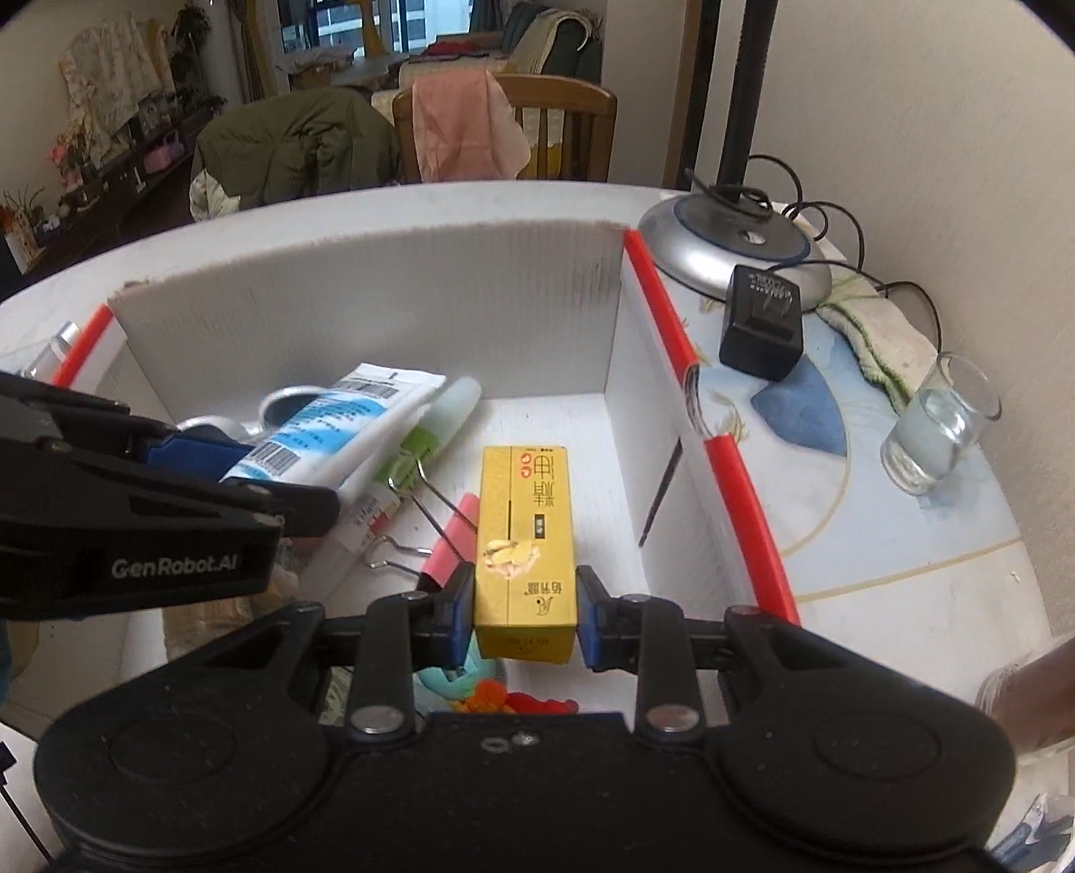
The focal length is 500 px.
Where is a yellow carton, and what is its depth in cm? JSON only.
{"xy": [528, 538], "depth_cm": 14.8}
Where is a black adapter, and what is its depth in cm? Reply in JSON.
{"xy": [762, 322], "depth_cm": 28.2}
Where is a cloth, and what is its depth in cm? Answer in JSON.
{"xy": [874, 329], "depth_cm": 32.3}
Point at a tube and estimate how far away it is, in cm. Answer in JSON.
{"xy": [335, 429], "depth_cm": 18.5}
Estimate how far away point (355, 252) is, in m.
0.207
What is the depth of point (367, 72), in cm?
261.3
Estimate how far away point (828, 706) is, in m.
0.053
